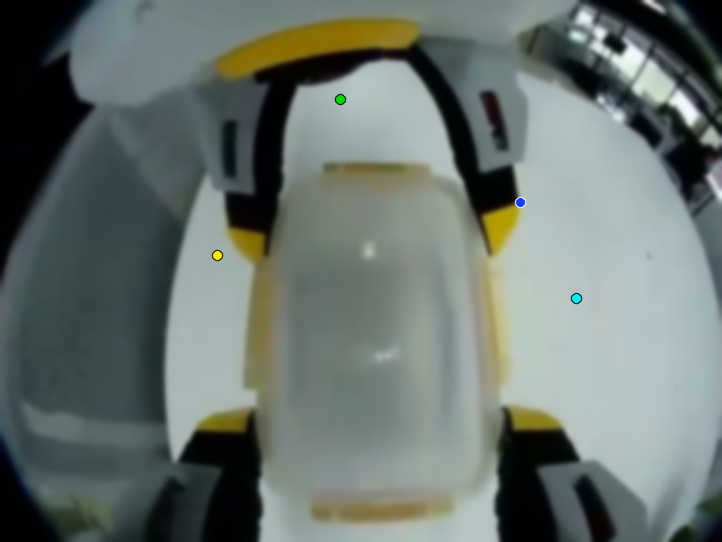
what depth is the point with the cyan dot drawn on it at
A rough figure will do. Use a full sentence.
The point with the cyan dot drawn on it appears at a camera distance of 183 mm.
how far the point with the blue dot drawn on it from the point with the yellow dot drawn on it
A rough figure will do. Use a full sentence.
The 3D distance between the point with the blue dot drawn on it and the point with the yellow dot drawn on it comes to 296 mm.
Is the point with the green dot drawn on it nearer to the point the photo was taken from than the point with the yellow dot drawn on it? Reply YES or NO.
NO
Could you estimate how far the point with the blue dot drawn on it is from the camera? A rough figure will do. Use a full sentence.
The range from the camera to the point with the blue dot drawn on it is 225 mm.
